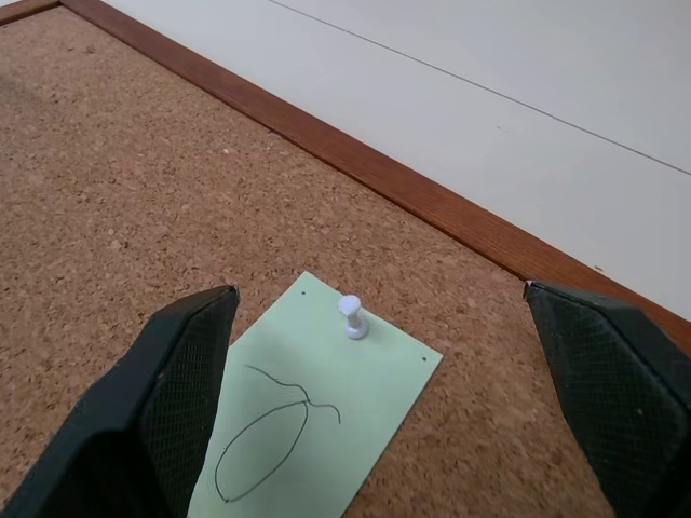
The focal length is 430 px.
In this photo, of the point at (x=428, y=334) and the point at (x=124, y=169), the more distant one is the point at (x=124, y=169).
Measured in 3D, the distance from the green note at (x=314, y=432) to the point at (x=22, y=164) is 16 cm.
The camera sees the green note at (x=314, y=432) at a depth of 11 cm.
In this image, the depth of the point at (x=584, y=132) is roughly 21 cm.
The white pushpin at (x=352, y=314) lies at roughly 12 cm from the camera.
